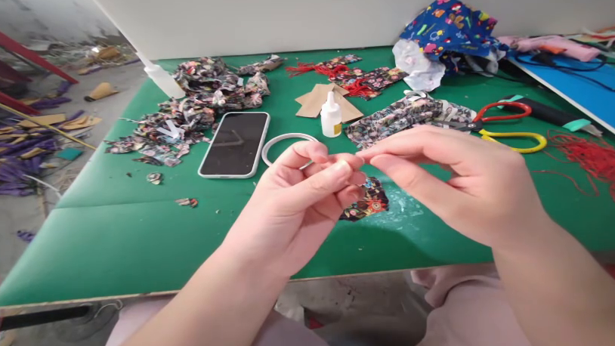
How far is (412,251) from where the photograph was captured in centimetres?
25.9

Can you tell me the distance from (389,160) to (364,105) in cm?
31.8

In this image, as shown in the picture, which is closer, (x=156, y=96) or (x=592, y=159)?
(x=592, y=159)

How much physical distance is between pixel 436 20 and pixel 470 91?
172 mm

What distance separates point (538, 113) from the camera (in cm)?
33.8

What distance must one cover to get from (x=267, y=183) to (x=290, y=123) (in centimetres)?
25.0

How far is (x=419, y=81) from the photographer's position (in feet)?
1.328

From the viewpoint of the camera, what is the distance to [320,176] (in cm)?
13.8

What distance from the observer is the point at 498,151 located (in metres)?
0.098

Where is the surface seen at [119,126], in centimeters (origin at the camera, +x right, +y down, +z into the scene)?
(-30.5, -10.5, 42.5)

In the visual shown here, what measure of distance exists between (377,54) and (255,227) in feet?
1.780

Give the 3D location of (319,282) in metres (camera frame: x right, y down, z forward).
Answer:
(0.049, 0.490, 0.864)

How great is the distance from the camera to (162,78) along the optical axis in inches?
16.16

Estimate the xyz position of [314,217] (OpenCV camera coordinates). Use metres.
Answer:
(0.006, 0.041, 0.173)

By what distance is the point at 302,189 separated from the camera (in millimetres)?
140

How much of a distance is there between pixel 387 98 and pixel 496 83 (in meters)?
0.221

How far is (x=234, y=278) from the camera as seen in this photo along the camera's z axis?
0.153 m

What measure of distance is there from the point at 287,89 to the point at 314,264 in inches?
15.02

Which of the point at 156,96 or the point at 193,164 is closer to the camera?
the point at 193,164

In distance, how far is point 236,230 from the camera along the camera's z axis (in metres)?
0.154
